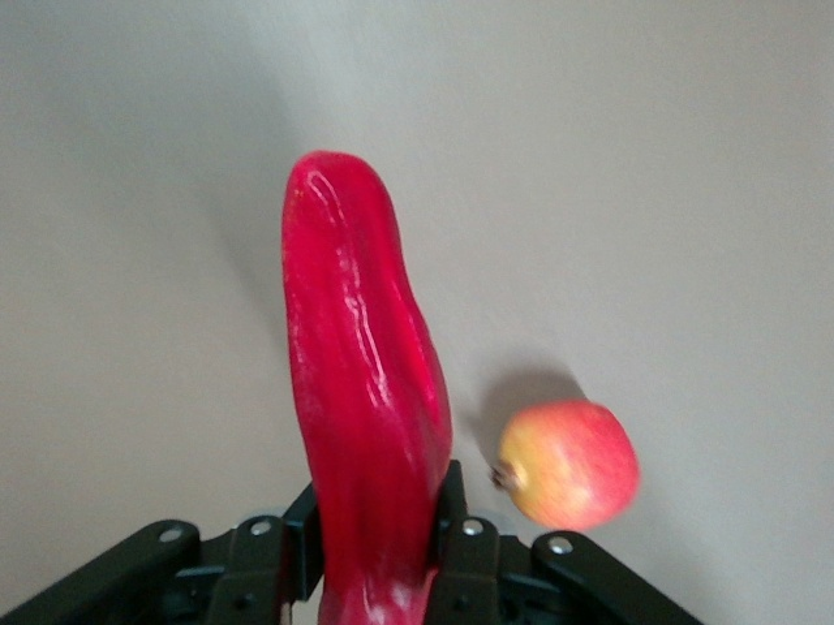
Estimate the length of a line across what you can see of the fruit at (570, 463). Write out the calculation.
Real size ~ 7.8 cm
Opposite edges: (498, 457), (638, 470)
Apparent size = sqrt((638 - 498)**2 + (470 - 457)**2) = 141 px
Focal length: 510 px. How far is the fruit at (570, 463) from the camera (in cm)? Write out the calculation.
Depth = focal length * real size / apparent size = 510 * 7.8 / 141 = 28.2 cm
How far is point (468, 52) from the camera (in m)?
0.31
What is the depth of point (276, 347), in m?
0.32
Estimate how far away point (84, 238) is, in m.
0.31
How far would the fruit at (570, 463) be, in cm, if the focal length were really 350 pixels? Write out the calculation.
Depth = focal length * real size / apparent size = 350 * 7.8 / 141 = 19.4 cm
